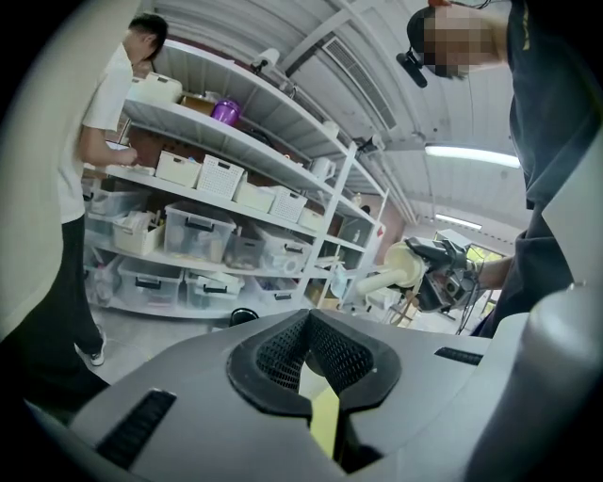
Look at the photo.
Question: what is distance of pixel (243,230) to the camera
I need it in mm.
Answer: 1190 millimeters

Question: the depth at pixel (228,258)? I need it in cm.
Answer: 89.6 centimeters

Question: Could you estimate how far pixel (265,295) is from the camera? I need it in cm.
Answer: 107.4 centimeters

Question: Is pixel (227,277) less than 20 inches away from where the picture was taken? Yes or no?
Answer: No

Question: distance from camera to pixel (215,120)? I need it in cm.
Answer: 58.3 centimeters

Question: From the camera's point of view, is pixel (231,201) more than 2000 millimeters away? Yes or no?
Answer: No

